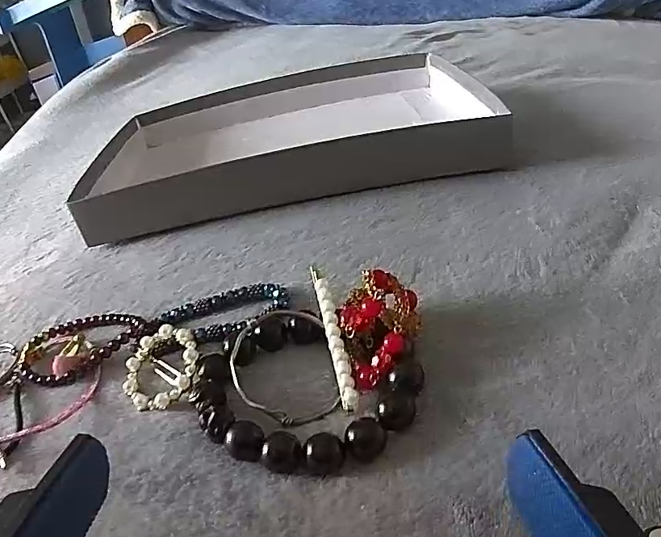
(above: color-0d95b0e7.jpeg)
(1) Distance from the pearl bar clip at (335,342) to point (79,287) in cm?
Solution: 17.9 centimetres
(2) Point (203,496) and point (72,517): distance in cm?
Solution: 7.4 centimetres
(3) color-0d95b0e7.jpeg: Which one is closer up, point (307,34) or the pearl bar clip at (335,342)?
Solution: the pearl bar clip at (335,342)
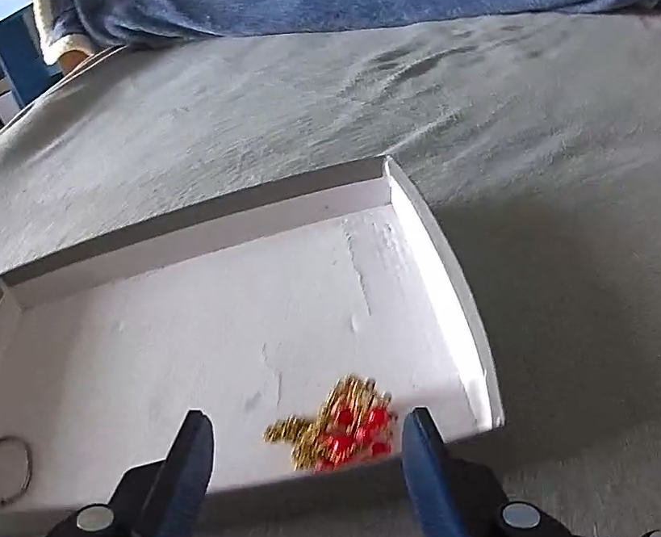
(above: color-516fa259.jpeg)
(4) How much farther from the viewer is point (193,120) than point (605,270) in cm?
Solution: 27.6 centimetres
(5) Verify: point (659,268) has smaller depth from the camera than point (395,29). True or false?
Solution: true
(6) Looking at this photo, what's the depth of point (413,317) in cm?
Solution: 24.0 centimetres
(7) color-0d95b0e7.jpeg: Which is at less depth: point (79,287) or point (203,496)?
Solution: point (203,496)
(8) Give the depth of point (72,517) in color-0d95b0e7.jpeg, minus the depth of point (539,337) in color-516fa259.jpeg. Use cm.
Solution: -13.5 centimetres
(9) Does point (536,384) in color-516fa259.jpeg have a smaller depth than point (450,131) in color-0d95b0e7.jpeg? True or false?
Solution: true
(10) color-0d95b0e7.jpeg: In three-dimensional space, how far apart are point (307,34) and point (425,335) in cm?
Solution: 78.6 centimetres
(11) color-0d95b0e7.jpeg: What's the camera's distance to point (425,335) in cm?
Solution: 20.1 centimetres
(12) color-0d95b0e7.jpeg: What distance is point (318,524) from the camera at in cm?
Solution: 13.8 centimetres
